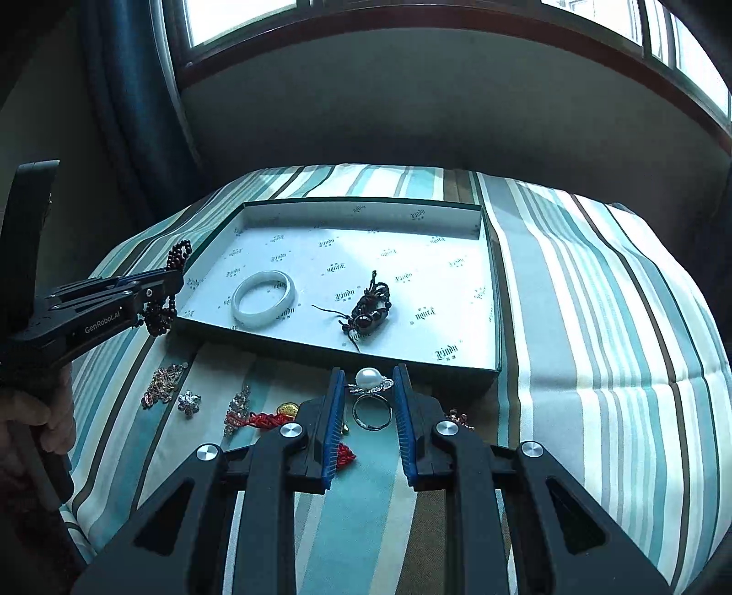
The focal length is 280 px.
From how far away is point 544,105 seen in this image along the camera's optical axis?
46.4 cm

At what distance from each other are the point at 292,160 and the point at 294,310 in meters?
0.72

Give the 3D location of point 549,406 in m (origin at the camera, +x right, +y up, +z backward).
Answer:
(0.137, -0.075, -0.170)

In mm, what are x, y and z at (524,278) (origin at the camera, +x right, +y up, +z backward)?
(162, 29, -260)

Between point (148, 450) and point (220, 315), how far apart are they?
0.16m

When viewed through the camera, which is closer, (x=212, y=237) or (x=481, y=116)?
(x=212, y=237)

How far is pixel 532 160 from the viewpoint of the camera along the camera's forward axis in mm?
596

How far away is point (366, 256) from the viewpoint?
0.985 feet

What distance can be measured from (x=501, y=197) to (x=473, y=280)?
246mm

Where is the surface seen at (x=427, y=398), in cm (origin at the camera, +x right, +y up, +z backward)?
(2.1, -3.3, -9.6)

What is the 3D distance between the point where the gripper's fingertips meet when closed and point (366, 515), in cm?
9.6

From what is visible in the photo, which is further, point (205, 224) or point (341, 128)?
point (341, 128)

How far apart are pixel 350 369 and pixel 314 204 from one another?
0.23 m

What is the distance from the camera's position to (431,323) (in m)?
0.23

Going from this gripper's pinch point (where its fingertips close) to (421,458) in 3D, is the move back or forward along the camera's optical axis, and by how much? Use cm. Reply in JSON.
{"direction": "back", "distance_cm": 5.9}

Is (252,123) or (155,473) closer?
(155,473)

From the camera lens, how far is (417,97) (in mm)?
560

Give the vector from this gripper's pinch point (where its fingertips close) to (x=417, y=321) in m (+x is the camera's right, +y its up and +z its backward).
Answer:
(0.040, 0.024, -0.108)

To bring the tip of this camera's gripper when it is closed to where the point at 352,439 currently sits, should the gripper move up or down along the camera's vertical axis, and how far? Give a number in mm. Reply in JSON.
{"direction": "down", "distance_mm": 55}

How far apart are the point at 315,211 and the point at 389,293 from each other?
180 mm

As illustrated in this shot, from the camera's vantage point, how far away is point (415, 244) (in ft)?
1.00

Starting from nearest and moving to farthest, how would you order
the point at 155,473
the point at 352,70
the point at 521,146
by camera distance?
1. the point at 155,473
2. the point at 352,70
3. the point at 521,146

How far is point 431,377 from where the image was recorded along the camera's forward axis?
18.5 centimetres

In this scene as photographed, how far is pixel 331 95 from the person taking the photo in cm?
59.7

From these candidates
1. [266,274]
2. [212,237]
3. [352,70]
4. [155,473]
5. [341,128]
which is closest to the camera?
[155,473]

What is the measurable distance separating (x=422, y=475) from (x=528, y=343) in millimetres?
190

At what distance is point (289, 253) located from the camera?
1.049ft
